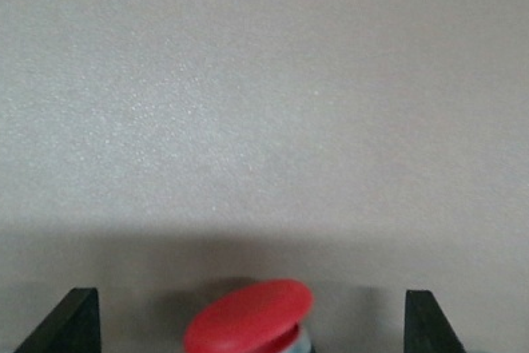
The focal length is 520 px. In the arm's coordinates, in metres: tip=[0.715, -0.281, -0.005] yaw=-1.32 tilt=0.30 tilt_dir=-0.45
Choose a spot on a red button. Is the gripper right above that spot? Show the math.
Red button: pixel (245, 328)
Spot straight below the gripper: (253, 302)
Gap right in the image ≈ -0.005 m
Gap up in the image ≈ -0.002 m
Image right, in the arm's axes = (cos(yaw), sin(yaw)) = (cos(-1.32), sin(-1.32)) = (0.248, -0.969)
Image up, in the arm's axes = (-sin(yaw), cos(yaw)) = (0.969, 0.248)
Move = gap right × image right + gap up × image up = -0.005 × (0.248, -0.969) + (-0.002) × (0.969, 0.248) = (-0.003, 0.004) m
Target = tip + move = (0.715, -0.281) + (-0.003, 0.004) = (0.712, -0.277) m
Distance to move = √((-0.003)² + 0.004²) = 0.005 m
Lined up (within 0.02 m)? 0.005 < 0.02, so yes
